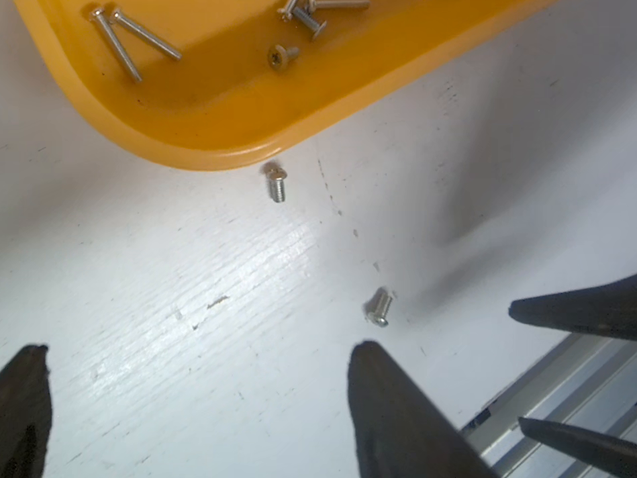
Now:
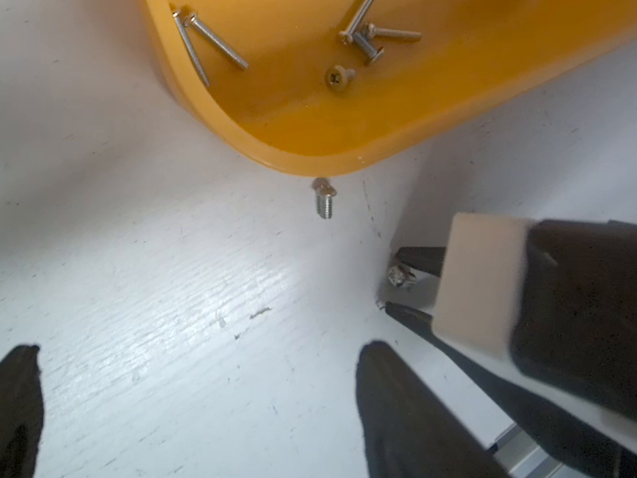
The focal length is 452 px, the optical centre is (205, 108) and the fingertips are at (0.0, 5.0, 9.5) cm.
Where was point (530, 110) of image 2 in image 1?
[502, 66]
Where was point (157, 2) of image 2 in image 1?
[30, 11]
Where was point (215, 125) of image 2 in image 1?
[106, 129]
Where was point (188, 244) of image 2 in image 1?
[136, 241]
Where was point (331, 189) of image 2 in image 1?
[281, 172]
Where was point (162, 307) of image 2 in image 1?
[114, 305]
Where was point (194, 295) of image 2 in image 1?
[147, 291]
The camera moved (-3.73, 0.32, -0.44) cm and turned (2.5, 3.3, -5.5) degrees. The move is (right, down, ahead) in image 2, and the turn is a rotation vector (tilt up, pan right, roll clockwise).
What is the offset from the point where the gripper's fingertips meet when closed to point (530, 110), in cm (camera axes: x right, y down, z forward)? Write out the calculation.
Same point in image 1: (502, 66)
Lens distortion: small
Without the rotation = (502, 66) rotated by (-2.5, -3.3, 5.5) degrees = (467, 113)
Shift in x = 467 - 530 = -63 px
Pixels from centre = 467 - 205 = 262 px
Depth = (focal length * move right - pixels from centre * move ahead) / shift = (452 * (-3.73) - 262 * (-0.44)) / (-63) = (-1685.96 - (-115.28)) / (-63) = -1570.68 / (-63) = 24.9 cm
Right of the camera = (x - centre x) * depth / focal length = (530 - 205) * 24.9 / 452 = 17.9 cm
Down from the camera = (y - centre y) * depth / focal length = (110 - 108) * 24.9 / 452 = 0.1 cm
Offset = (right, down, depth) - fingertips = (17.9, 0.1, 24.9) - (0.0, 5.0, 9.5) = (17.9, -4.9, 15.4) cm
Between the fingers? no
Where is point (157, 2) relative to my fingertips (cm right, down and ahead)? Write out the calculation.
Same point in image 1: (30, 11)
Lens distortion: small
Without the rotation = (30, 11) rotated by (-2.5, -3.3, 5.5) degrees = (11, 12)
Shift in x = 11 - 157 = -146 px
Pixels from centre = 11 - 205 = -194 px
Depth = (focal length * move right - pixels from centre * move ahead) / shift = (452 * (-3.73) - (-194) * (-0.44)) / (-146) = (-1685.96 - 85.36) / (-146) = -1771.32 / (-146) = 12.1 cm
Right of the camera: about -1.3 cm
Down from the camera: about -2.7 cm
Offset = (right, down, depth) - fingertips = (-1.3, -2.7, 12.1) - (0.0, 5.0, 9.5) = (-1.3, -7.7, 2.6) cm
Between the fingers? no
